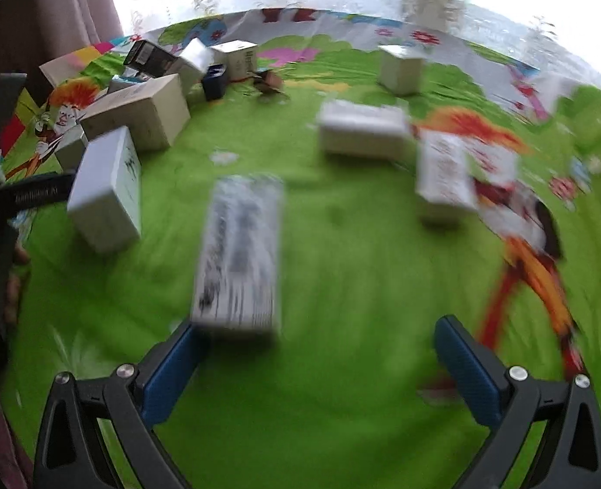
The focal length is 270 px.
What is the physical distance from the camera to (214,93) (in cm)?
24.7

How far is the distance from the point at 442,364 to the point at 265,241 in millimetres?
101

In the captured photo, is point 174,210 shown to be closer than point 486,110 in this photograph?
Yes

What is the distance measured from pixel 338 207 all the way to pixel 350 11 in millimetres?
412

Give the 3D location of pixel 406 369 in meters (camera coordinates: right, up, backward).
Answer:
(0.047, -0.057, -0.106)

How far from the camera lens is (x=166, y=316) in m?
0.126

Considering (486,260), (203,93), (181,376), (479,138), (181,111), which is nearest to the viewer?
(181,376)

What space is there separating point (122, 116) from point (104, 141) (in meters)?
0.040

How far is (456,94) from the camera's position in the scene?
0.747ft

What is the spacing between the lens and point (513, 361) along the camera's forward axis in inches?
3.80

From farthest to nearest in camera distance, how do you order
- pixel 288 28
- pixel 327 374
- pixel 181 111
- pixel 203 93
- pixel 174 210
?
pixel 288 28, pixel 203 93, pixel 181 111, pixel 174 210, pixel 327 374

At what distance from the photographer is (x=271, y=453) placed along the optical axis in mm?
90

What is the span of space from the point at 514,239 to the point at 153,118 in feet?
0.954

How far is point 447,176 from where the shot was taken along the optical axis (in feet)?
0.474

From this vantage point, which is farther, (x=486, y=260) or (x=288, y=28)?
(x=288, y=28)

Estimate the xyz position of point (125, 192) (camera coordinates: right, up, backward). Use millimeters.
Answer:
(-114, 32, -144)

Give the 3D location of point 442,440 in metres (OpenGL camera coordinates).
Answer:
(0.062, -0.089, -0.084)

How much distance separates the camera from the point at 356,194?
163 mm

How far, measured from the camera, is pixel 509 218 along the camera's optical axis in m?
0.146

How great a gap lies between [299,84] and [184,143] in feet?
0.463

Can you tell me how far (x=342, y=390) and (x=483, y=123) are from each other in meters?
0.269

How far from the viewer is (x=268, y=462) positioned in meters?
0.087

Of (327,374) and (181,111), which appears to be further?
(181,111)
